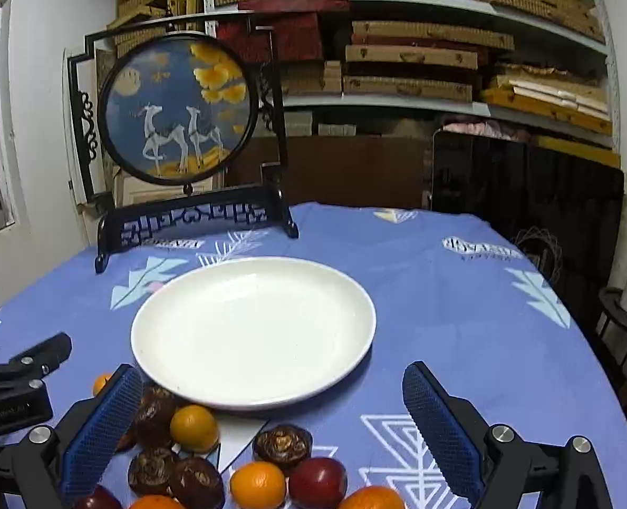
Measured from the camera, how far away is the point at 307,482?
0.525ft

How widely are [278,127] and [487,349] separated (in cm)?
52.1

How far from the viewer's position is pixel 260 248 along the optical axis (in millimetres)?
569

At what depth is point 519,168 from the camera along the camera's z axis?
1047mm

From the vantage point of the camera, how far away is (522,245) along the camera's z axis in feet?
3.665

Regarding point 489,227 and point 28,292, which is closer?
point 28,292

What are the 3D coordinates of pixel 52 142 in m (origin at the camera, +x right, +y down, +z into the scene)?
(-1.160, -0.543, 1.059)

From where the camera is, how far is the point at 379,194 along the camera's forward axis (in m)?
1.279

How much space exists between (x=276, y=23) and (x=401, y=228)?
954 mm

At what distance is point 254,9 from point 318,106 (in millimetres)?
499

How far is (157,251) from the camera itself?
56.0 cm

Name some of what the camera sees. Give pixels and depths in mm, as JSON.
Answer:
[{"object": "stand", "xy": [179, 127], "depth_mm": 533}, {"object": "dark panel", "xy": [526, 189], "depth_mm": 1061}, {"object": "empty white plate", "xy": [254, 329], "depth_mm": 342}]

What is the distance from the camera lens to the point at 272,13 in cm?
98.4

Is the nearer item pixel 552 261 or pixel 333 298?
pixel 333 298

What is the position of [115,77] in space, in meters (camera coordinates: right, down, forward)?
(-0.349, -0.336, 0.450)

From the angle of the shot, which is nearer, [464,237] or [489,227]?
[464,237]

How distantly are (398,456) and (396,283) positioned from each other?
265 millimetres

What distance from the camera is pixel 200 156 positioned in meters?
0.568
